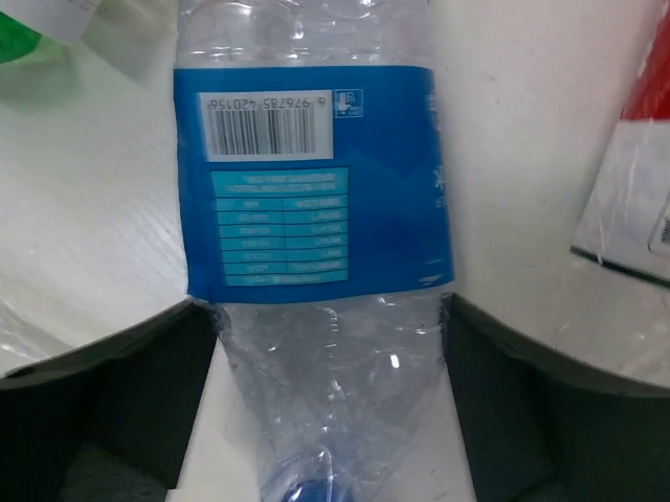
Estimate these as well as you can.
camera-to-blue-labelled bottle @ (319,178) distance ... 11.6 cm
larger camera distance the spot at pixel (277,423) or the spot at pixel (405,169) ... the spot at pixel (277,423)
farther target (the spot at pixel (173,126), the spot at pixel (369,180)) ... the spot at pixel (173,126)
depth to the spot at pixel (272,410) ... 14.9 cm
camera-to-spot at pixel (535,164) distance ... 13.6 cm
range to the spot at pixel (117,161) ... 15.4 cm
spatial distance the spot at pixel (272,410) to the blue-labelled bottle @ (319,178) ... 8.7 cm
